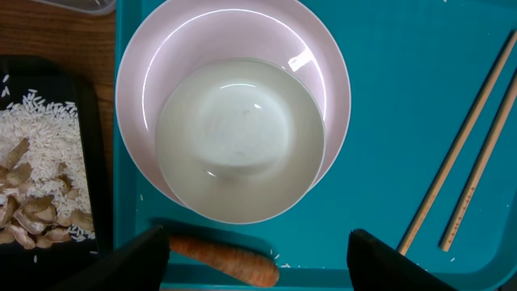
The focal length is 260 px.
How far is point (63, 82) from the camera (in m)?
0.212
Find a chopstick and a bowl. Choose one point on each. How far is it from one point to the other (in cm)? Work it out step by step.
Chopstick: at (472, 116), depth ≈ 25.4 cm
Bowl: at (239, 134), depth ≈ 23.2 cm
Difference in the image plane ≈ 22.7 cm
Depth difference = 25.4 - 23.2 = 2.2 cm
Total distance = √(difference in the image plane² + depth difference²) = √(22.7² + 2.2²) = 22.8 cm
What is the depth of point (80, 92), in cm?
20.7
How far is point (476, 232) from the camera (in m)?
0.281
